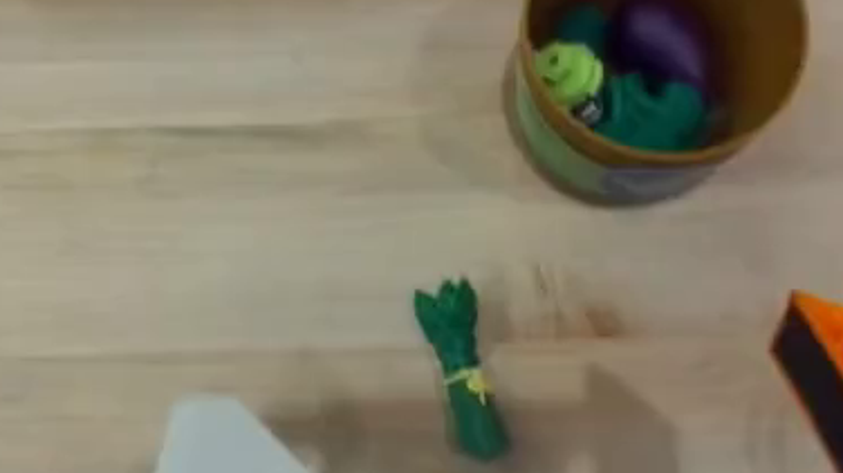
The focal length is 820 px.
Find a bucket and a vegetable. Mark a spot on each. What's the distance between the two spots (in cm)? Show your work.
Bucket: pixel (653, 48), depth ≈ 45.8 cm
Vegetable: pixel (460, 368), depth ≈ 45.7 cm
Difference in the image plane ≈ 21.0 cm
Depth difference = 45.8 - 45.7 = 0.1 cm
Total distance = √(difference in the image plane² + depth difference²) = √(21.0² + 0.1²) = 21.0 cm
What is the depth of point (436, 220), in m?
0.482
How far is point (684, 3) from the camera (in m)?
0.453
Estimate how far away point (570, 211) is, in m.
0.481
